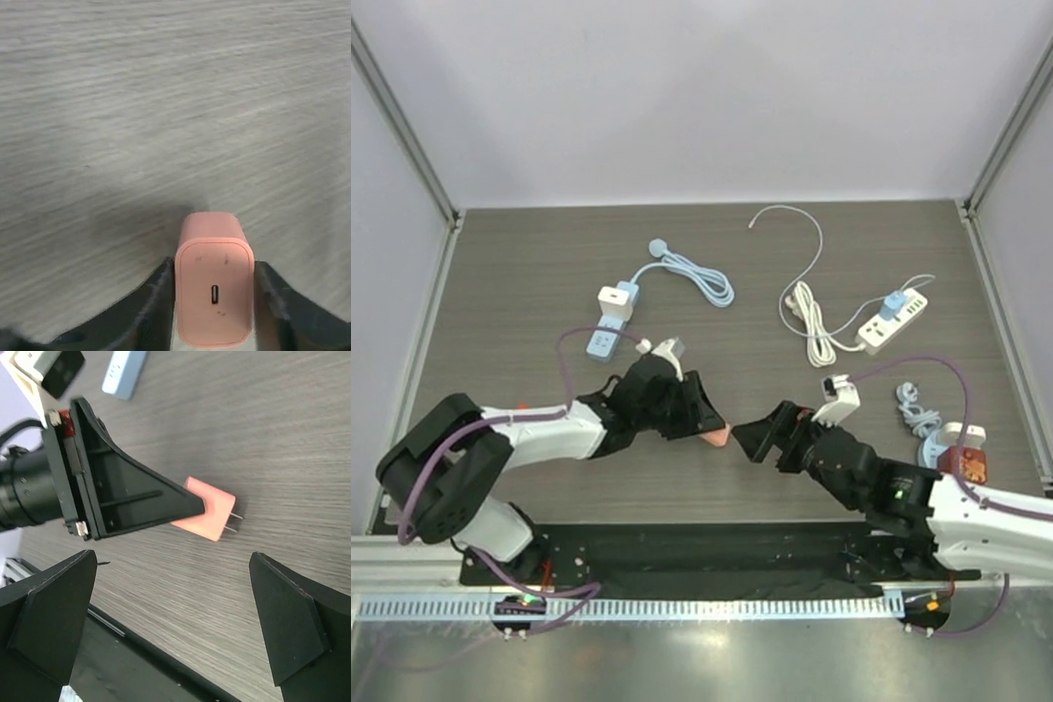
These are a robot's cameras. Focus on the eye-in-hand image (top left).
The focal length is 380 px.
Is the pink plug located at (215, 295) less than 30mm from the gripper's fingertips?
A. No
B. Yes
B.
